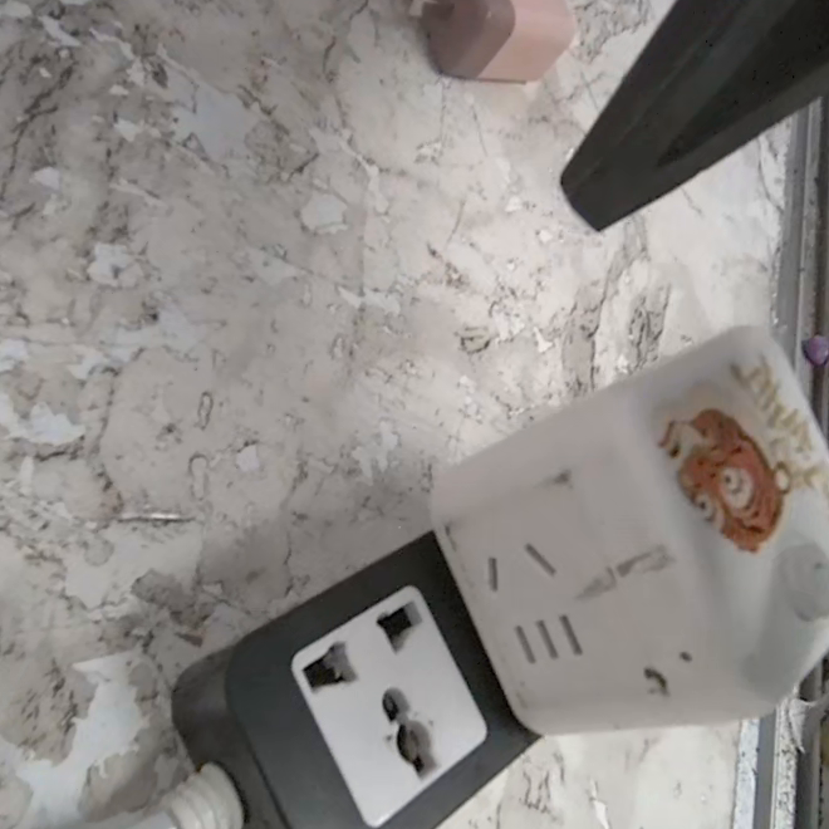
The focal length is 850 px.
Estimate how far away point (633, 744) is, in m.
0.236
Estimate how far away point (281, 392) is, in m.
0.214
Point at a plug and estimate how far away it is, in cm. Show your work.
Position in the image: (351, 717)
Opposite edges: (240, 797), (488, 657)
Apparent size = √((488 - 240)² + (797 - 657)²) = 285 px
Real size ≈ 5.8 cm
Depth = focal length × real size / apparent size = 850 × 5.8 / 285 = 17.3 cm
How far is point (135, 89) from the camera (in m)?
0.220
